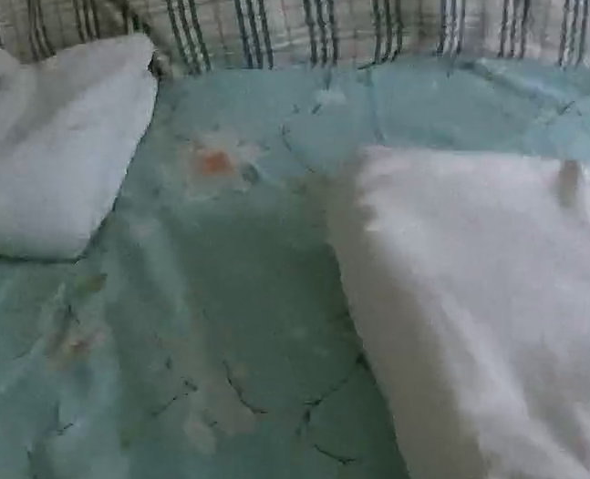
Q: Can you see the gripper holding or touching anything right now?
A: No, the gripper's fingers aren't visible, so nothing can be seen in its grasp.
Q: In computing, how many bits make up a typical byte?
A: Eight bits
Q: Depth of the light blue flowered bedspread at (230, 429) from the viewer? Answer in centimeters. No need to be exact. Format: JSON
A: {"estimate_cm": 33}
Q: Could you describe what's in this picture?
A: Pieces of white cloth lie on a blue-green flowered fabric, with a plaid fabric along the top edge.
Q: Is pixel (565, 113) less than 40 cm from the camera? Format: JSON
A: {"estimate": false}
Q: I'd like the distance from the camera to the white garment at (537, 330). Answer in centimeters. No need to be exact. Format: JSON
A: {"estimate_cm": 31}
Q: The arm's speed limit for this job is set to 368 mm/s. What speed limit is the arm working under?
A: 368 mm/s
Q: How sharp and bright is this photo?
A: Rather dim and a bit blurry.
